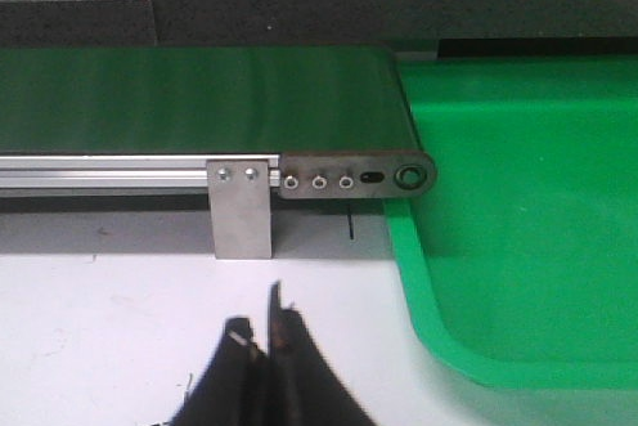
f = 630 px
Q: To get my fingers lined up with the green bin at (x=540, y=219), which way and how far do I move sideways?
A: right by 170 mm
Q: If we only count the gripper's forward direction, how far is the green bin at (x=540, y=219) from the fingertips?
A: ~259 mm
